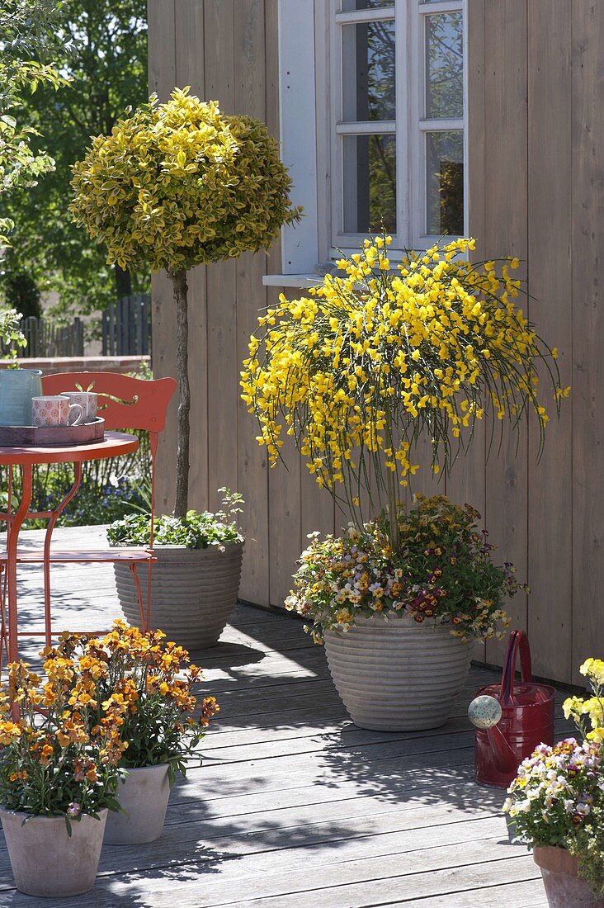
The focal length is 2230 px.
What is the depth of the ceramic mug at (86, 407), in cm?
635.5
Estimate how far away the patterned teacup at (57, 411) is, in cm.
603.9
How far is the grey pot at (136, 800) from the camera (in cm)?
523.8
